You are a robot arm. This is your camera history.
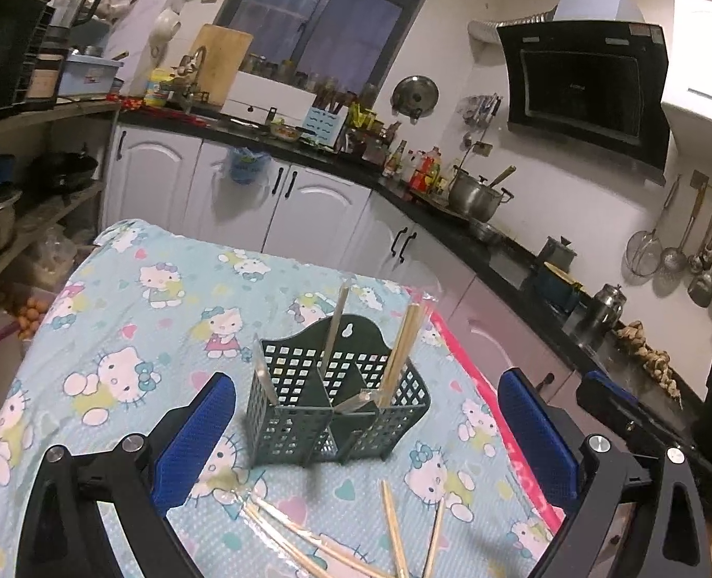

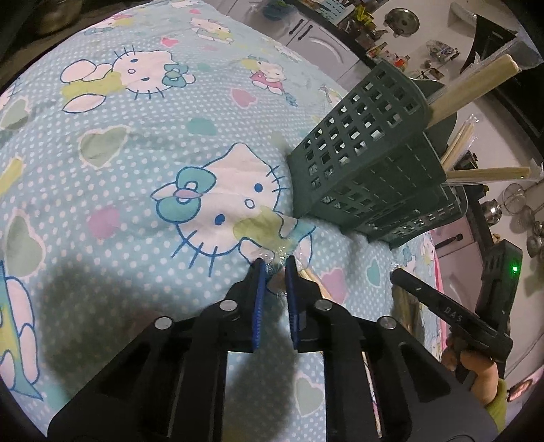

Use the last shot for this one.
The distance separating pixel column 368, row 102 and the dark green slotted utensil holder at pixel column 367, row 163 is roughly 4.6 cm.
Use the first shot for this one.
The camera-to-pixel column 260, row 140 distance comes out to 124.5 cm.
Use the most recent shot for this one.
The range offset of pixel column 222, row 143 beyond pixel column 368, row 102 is 2.7 cm.
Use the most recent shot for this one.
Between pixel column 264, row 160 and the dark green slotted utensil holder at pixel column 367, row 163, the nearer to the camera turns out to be the dark green slotted utensil holder at pixel column 367, row 163.
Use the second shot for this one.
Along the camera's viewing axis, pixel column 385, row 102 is 10.1 cm out.
